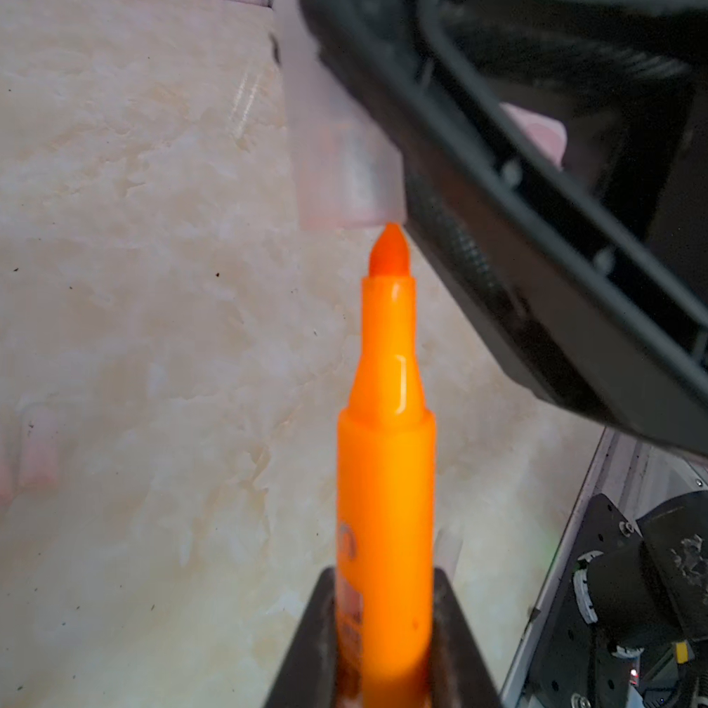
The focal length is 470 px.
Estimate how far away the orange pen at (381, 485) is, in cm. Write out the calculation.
True span ≈ 1.4 cm
Edge pixels: (338, 485), (434, 487)
Apparent span = √((434 - 338)² + (487 - 485)²) = 96 px
Depth = focal length · true span / apparent span = 470 · 1.4 / 96 = 6.9 cm
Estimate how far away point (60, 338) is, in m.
0.281
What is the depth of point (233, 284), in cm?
37.4
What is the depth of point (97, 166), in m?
0.367
